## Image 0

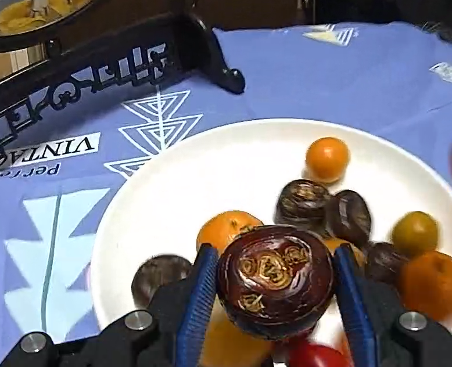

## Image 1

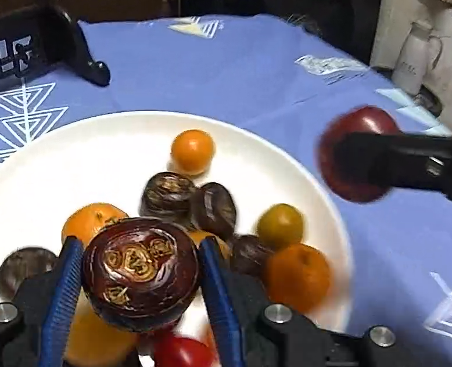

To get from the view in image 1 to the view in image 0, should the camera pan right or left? Left.
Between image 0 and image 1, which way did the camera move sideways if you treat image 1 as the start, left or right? Left.
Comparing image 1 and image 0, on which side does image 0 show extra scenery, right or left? Left.
